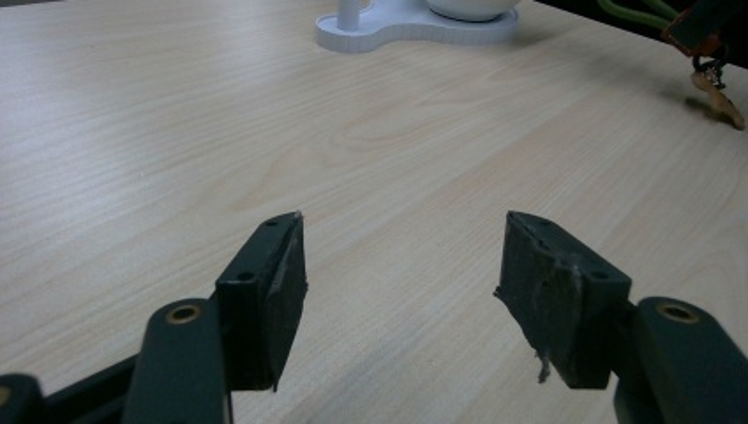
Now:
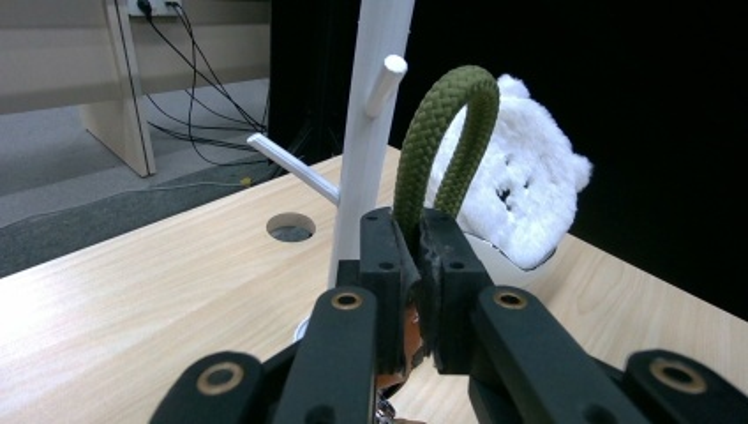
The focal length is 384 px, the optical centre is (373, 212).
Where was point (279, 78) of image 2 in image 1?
out of view
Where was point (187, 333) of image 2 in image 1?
[239, 24]
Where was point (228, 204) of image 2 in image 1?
out of view
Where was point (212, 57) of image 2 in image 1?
out of view
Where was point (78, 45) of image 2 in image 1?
out of view
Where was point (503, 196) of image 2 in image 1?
out of view
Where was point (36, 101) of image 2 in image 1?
out of view
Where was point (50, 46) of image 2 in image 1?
out of view
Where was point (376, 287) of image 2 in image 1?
on the gripper
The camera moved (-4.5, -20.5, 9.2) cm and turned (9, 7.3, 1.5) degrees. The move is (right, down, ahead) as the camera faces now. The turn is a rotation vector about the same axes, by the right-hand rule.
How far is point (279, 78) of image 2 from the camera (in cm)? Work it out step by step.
Match in image 1: out of view, so can't triangulate
Depth ≈ 134.8 cm
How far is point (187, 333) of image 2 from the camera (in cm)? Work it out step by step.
Match in image 1: (239, 24)
Lens distortion: small
With the camera's turn undone = (239, 24) rotated by (-9, -7.3, -1.5) degrees = (187, 90)
Parallax in y = 90 - 333 = -243 px
Pixels from centre = 90 - 212 = -122 px
Depth = (focal length × move down - pixels from centre × move ahead) / parallax = (384 × (-20.5) - (-122) × 9.2) / (-243) = (-7872 - (-1122.4)) / (-243) = -6749.6 / (-243) = 27.8 cm
